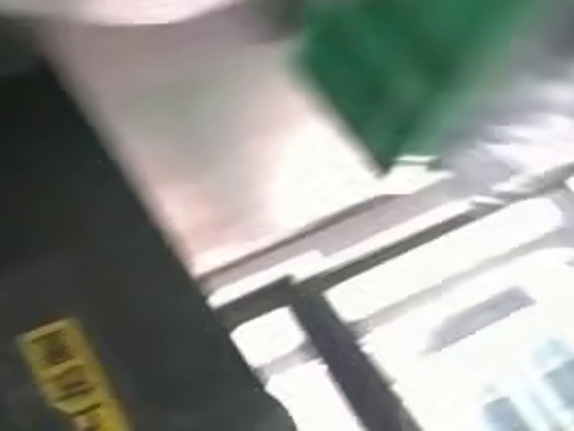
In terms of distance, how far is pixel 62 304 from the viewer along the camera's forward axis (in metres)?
0.337

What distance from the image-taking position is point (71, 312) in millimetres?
336

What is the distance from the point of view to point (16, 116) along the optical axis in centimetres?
37.1

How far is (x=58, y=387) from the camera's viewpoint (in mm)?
320

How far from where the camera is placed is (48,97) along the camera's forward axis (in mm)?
381

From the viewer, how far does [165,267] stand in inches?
14.12

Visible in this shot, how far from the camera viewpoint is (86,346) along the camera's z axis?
0.331 metres

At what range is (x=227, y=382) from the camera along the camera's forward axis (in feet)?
1.124
